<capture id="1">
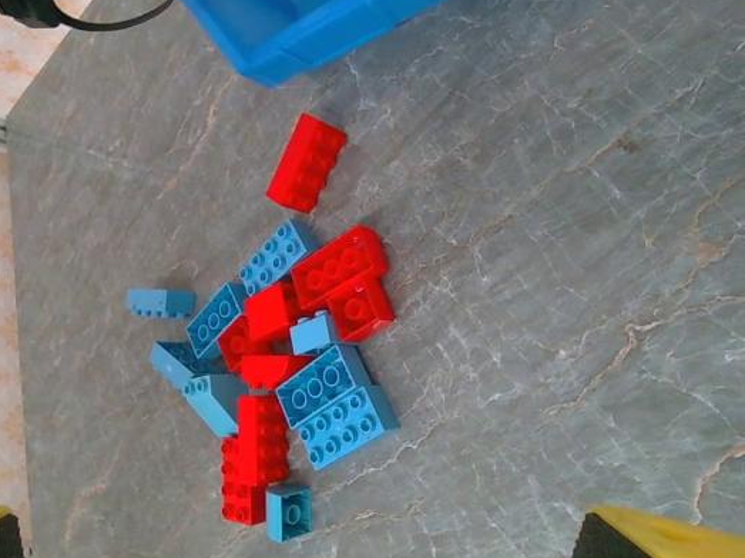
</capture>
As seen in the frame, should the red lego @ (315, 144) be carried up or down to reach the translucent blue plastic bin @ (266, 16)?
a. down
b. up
b
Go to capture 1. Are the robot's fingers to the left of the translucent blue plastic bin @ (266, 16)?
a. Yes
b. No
b
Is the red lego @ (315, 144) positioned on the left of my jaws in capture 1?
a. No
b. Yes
a
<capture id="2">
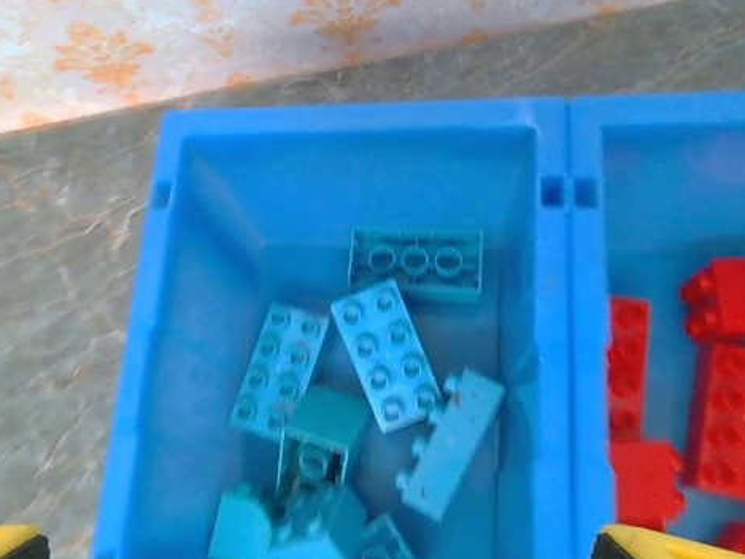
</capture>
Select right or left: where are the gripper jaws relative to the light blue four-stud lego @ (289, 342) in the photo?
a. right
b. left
a
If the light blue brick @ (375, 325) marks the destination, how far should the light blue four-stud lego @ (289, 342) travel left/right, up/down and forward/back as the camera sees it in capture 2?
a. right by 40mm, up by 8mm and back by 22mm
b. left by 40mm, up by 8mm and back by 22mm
a
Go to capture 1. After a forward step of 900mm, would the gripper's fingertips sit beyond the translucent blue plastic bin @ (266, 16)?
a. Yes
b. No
a
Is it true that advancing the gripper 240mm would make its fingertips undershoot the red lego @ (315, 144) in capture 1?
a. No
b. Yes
b
